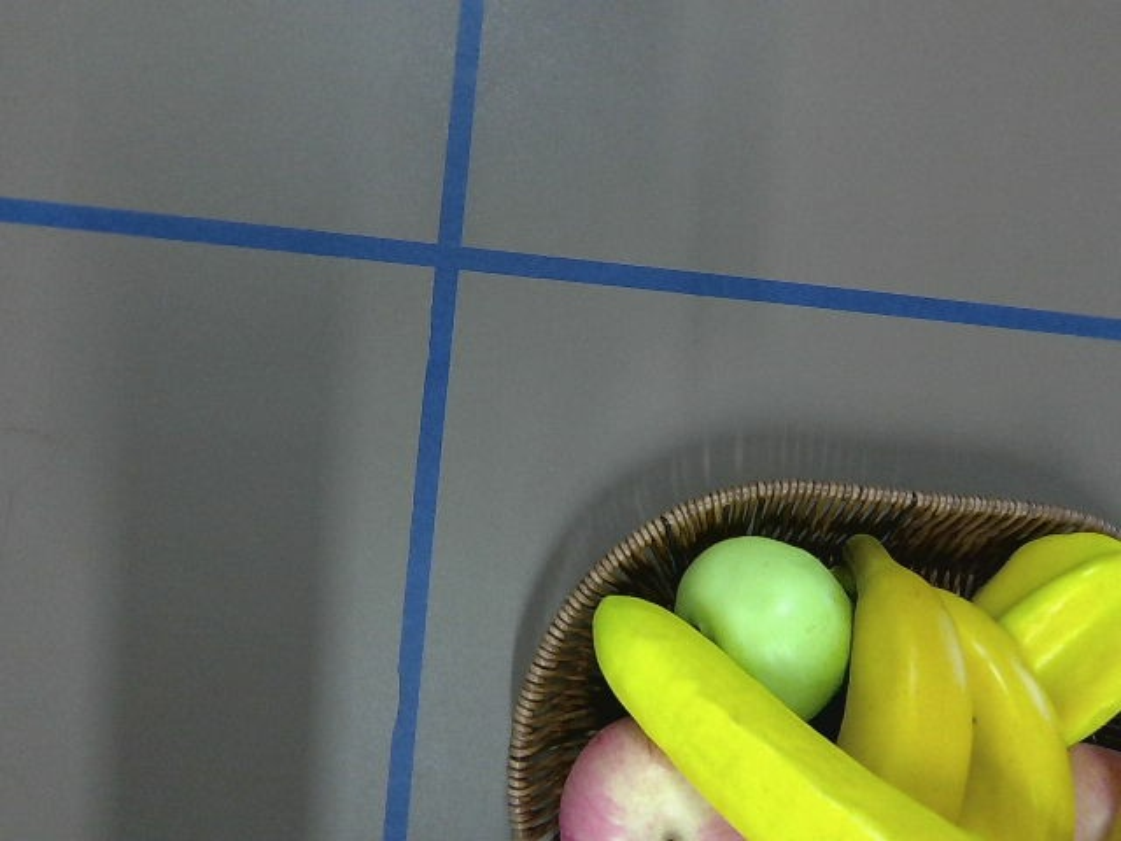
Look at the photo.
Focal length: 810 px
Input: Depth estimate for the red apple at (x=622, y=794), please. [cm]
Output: 28.4 cm.
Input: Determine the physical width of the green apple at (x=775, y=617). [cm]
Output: 6.5 cm.
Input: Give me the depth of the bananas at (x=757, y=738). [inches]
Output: 10.2 in.
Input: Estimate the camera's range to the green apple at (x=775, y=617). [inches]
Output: 11.6 in.
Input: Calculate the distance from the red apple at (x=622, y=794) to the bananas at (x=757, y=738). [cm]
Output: 5.7 cm.
